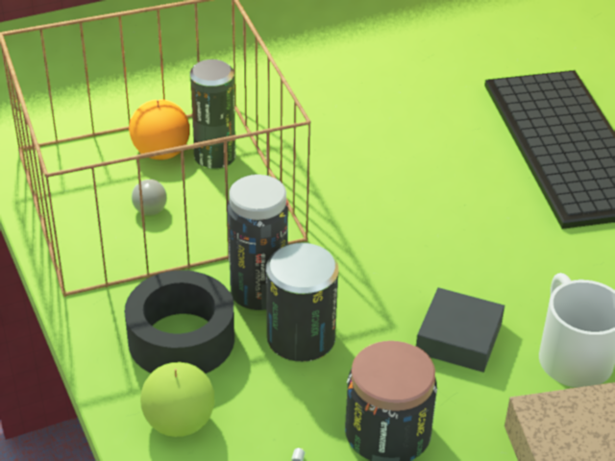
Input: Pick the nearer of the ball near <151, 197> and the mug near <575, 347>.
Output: It looks like the mug is nearer.
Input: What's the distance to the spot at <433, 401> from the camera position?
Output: 1.21 meters from the camera.
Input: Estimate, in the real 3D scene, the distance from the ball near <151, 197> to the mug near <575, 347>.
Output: Estimated: 0.52 meters.
